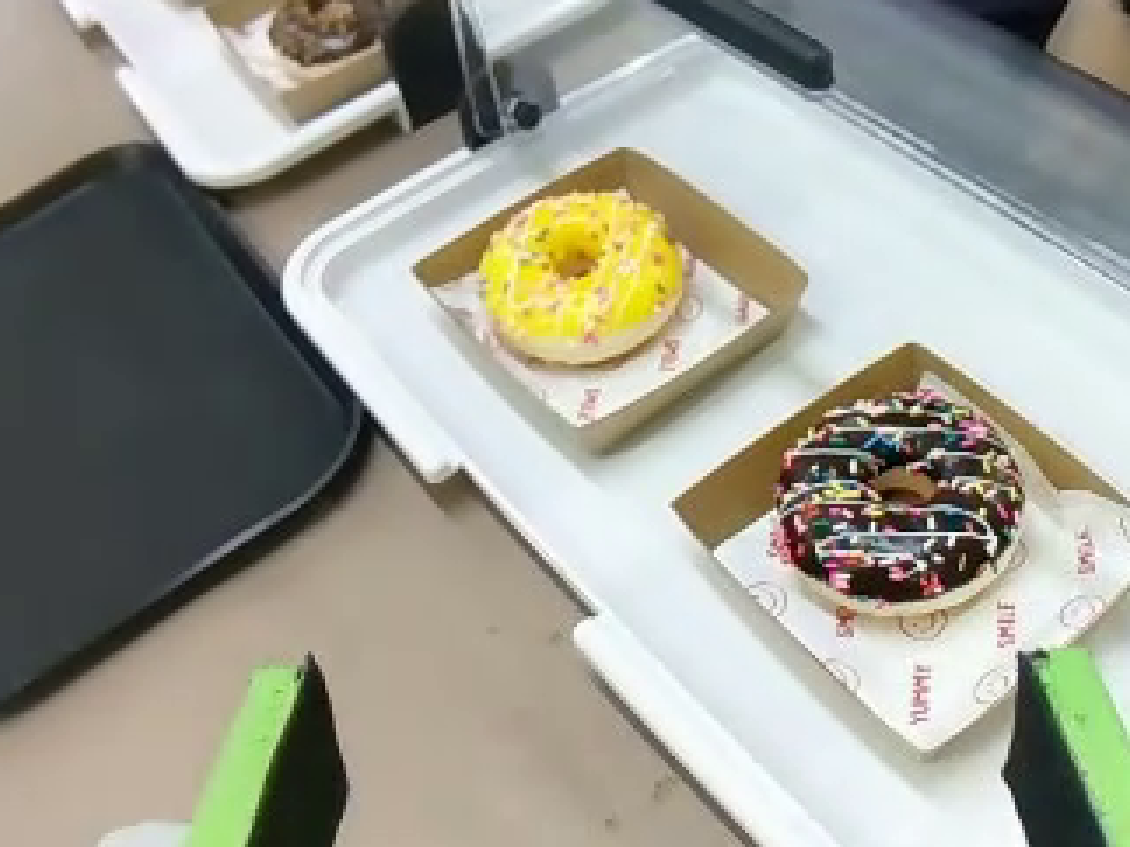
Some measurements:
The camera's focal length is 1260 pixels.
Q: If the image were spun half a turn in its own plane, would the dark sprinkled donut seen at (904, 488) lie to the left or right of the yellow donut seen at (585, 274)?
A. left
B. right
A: A. left
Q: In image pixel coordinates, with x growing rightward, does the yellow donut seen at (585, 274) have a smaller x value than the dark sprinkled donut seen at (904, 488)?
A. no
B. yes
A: B. yes
